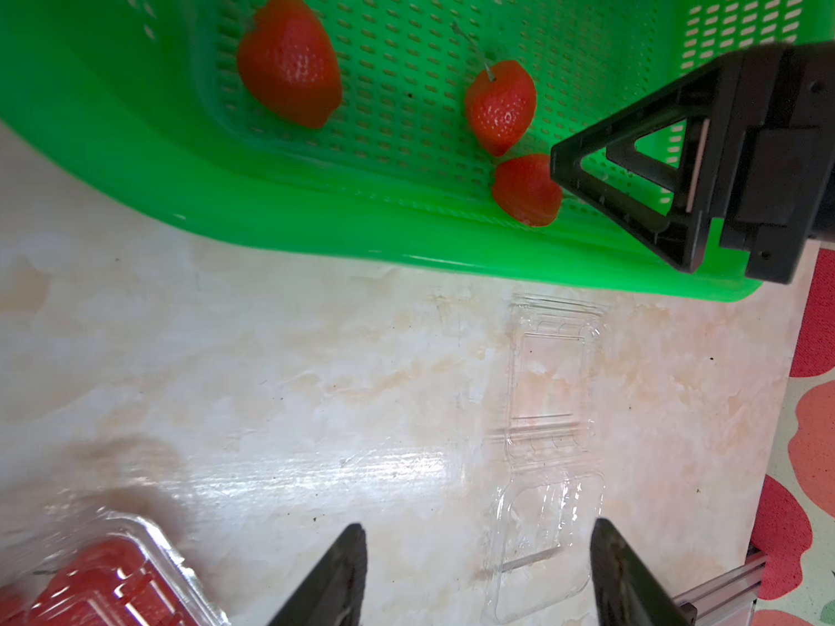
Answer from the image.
In the gripper's own coordinates, how far up or down is the strawberry at (288,63) from its approach axis? Give it in centimeters.
=> up 10.9
Suppose you drive the end effector forward by 21 cm. Would you still come up short of the strawberry at (288,63)? Yes or no?
=> no
Say how the jaws should travel, in their own frame, to arrive at the container at (92,594). Give it in centimeters.
=> left 14.3, then down 5.9, then forward 2.0
sideways offset the strawberry at (288,63) vs gripper
Give it in centimeters.
=> left 7.3
